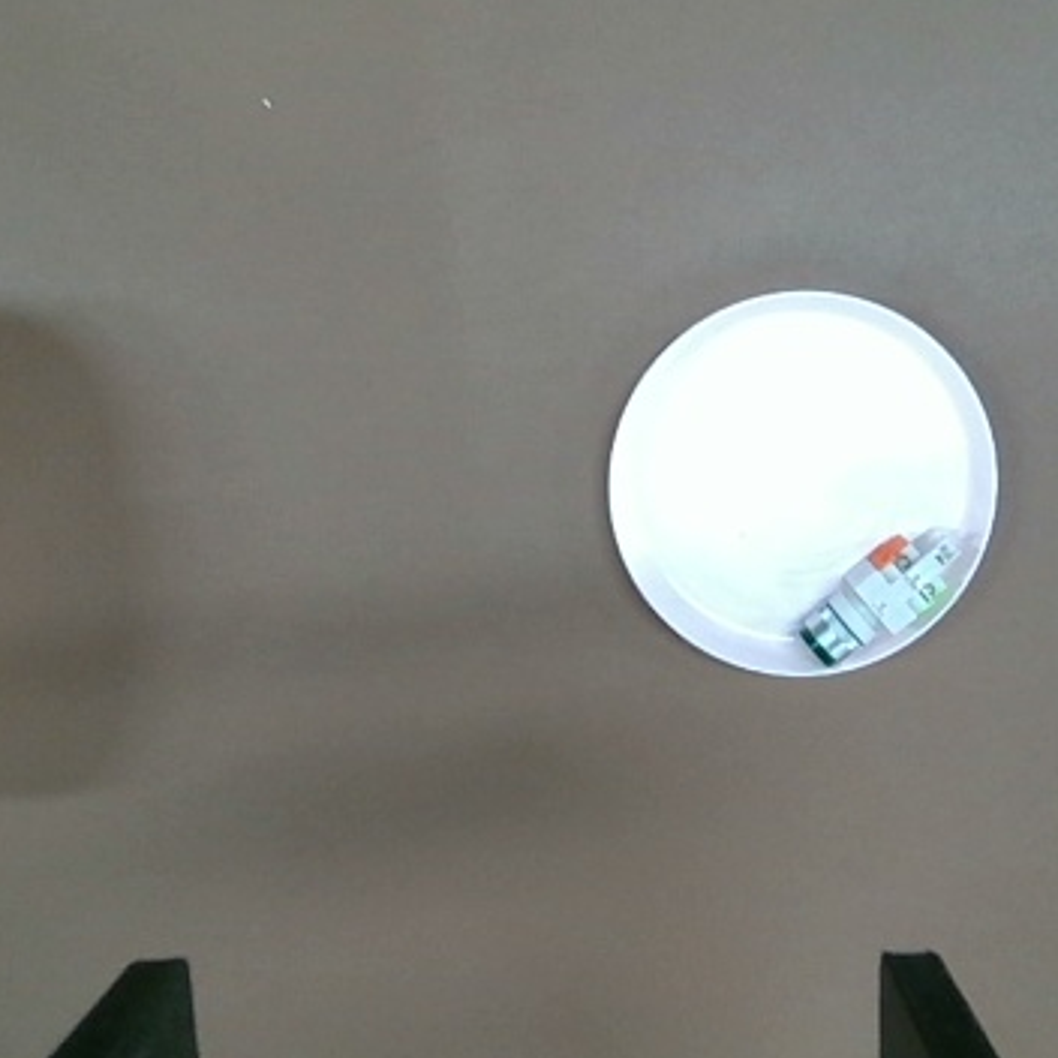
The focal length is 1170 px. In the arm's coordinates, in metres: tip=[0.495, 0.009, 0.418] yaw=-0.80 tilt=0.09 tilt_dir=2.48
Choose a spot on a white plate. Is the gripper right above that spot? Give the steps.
White plate: pixel (804, 428)
Where the gripper would land: (657, 568)
Error right in the image ≈ 0.071 m
Error up in the image ≈ 0.068 m
Image right, in the arm's axes = (cos(yaw), sin(yaw)) = (cos(-0.80), sin(-0.80)) = (0.697, -0.717)
Image up, in the arm's axes = (-sin(yaw), cos(yaw)) = (0.717, 0.697)
Move = error right * image right + error up * image up = 0.071 * (0.697, -0.717) + 0.068 * (0.717, 0.697) = (0.098, -0.004) m
Goal = tip + move = (0.495, 0.009) + (0.098, -0.004) = (0.593, 0.005) m
Distance to move = sqrt(0.098^2 + (-0.004)^2) = 0.098 m
Lined up (within 0.02 m)? 0.098 >= 0.02, so no
